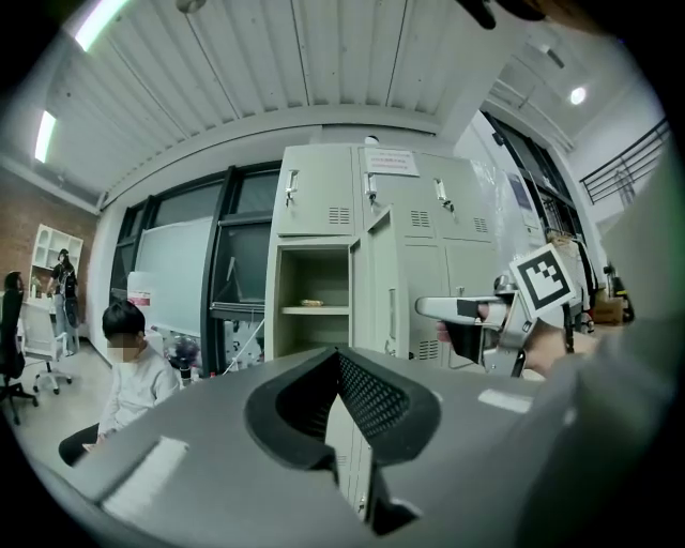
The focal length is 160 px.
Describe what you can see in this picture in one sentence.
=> A fisheye view past a dark gripper shows a bank of pale metal lockers in an indoor room, with a person in a light top sitting to the left and a hand-held device bearing a black-and-white square marker to the right.
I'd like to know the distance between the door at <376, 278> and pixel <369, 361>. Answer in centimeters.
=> 27.7 cm
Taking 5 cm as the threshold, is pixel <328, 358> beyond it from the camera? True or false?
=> True
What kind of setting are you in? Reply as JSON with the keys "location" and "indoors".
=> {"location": "office-like room with metal lockers", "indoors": true}
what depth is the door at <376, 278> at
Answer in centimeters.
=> 35.5 cm
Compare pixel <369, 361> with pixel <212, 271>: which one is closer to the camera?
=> Pixel <369, 361>
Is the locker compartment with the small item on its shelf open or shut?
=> Open
